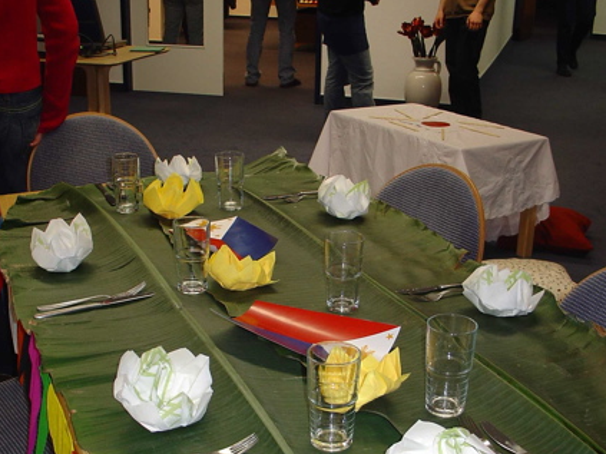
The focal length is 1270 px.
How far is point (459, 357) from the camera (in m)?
1.83
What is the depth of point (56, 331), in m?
2.08
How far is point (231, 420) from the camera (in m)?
1.82
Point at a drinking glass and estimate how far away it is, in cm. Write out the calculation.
Pixel: (333, 394)
Edge pixels: (331, 451), (334, 343)
Apparent size = √((334 − 331)² + (451 − 343)²) = 108 px
Real size ≈ 14.9 cm
Distance from the camera = focal length × real size / apparent size = 1270 × 14.9 / 108 = 175.2 cm
